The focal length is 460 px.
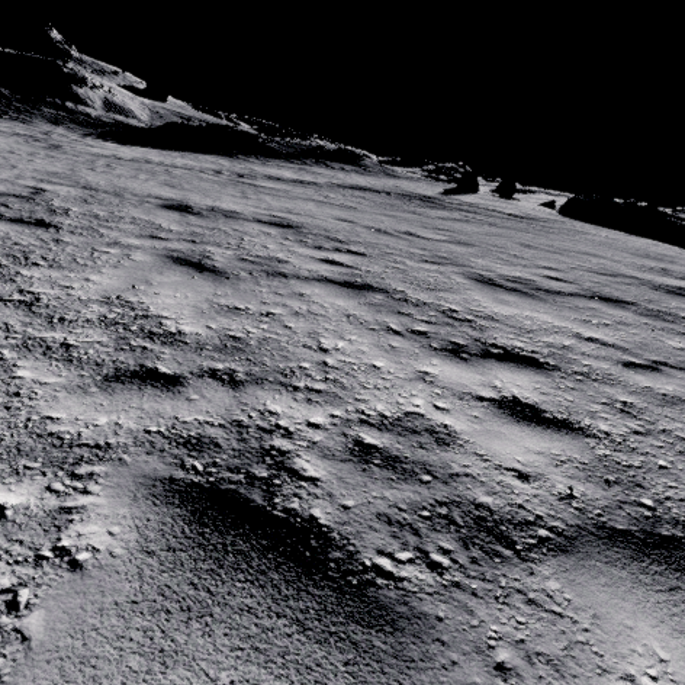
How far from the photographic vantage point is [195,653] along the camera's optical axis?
127cm

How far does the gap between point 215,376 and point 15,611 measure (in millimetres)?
1607

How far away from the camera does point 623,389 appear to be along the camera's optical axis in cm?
351

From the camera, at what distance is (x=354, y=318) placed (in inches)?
169

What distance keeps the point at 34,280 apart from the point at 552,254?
1017 cm

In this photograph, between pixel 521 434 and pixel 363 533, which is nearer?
pixel 363 533

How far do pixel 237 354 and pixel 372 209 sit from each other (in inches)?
493

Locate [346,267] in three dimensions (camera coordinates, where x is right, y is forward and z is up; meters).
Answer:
(0.07, 6.32, 0.99)

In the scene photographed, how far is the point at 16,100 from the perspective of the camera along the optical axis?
43.1 metres

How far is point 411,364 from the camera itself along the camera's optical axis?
3.42 metres

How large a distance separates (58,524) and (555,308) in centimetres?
574

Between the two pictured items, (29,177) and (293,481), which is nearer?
(293,481)

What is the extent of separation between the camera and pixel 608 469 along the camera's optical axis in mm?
2385

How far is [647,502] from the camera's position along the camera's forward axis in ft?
7.02

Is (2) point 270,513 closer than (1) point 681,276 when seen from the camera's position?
Yes

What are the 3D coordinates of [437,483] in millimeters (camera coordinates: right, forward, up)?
(447, 2097, -661)

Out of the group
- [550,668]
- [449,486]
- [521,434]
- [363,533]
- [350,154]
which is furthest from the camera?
[350,154]

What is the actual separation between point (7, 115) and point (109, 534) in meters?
46.0

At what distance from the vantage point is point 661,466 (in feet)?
8.13

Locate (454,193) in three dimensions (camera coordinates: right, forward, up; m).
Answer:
(6.56, 26.80, 8.50)

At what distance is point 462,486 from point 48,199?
8169mm

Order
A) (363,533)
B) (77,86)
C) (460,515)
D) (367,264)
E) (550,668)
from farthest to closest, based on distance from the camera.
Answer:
1. (77,86)
2. (367,264)
3. (460,515)
4. (363,533)
5. (550,668)

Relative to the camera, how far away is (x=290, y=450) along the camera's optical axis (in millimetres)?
2216
